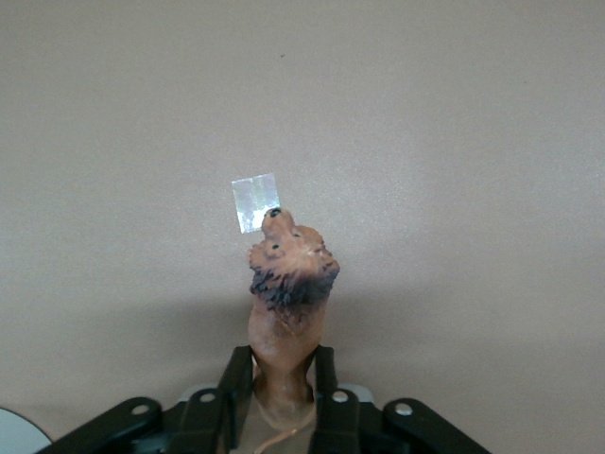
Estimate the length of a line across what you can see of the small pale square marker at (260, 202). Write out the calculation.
True size ≈ 2.4 cm
Opposite edges: (235, 207), (278, 199)
Apparent size = √((278 − 235)² + (207 − 199)²) = 44 px
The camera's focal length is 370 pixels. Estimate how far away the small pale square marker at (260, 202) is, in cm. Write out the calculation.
Depth = focal length × true size ÷ apparent size = 370 × 2.4 ÷ 44 = 20.2 cm
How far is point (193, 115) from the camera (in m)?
0.202
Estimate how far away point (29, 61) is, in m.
0.201
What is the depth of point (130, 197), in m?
0.197
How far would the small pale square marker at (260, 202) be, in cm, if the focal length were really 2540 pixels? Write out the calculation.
Depth = focal length × true size ÷ apparent size = 2540 × 2.4 ÷ 44 = 138.5 cm
